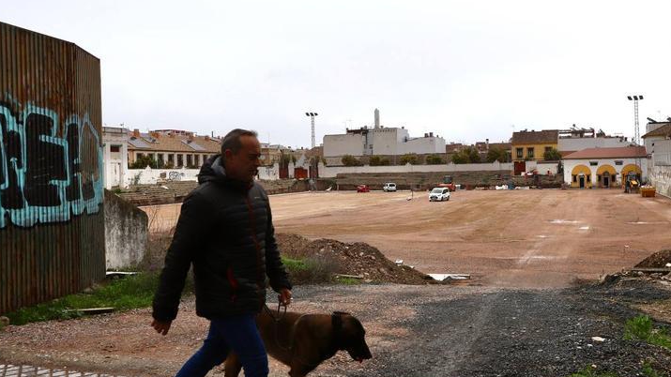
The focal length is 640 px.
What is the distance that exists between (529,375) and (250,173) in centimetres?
302

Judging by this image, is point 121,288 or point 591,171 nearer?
point 121,288

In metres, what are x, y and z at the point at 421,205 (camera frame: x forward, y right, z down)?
(49.92, 6.78, 1.36)

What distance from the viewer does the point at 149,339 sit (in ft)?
22.9

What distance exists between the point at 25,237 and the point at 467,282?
34.8 ft

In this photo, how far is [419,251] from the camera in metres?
22.7

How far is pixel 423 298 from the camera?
32.2ft

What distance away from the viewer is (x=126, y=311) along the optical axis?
871 centimetres

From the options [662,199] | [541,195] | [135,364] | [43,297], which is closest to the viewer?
[135,364]

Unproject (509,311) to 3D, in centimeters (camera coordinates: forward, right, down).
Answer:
(820, 224, 159)

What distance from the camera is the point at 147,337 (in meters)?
7.08

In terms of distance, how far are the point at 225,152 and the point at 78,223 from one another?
6.56 metres

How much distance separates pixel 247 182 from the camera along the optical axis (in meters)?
3.66

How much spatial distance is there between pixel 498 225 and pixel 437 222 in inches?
138

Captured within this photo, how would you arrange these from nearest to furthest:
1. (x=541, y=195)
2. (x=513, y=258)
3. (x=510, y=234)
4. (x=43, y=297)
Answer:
(x=43, y=297) → (x=513, y=258) → (x=510, y=234) → (x=541, y=195)

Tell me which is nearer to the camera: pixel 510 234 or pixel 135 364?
pixel 135 364

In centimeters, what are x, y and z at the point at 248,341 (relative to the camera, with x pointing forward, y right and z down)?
(358, -49, 86)

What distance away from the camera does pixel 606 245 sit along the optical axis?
2363cm

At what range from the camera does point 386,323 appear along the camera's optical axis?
7.75 m

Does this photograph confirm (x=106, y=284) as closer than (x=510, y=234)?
Yes

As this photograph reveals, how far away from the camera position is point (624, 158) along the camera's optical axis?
75722mm

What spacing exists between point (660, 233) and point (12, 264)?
85.8 ft

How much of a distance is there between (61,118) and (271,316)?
20.3ft
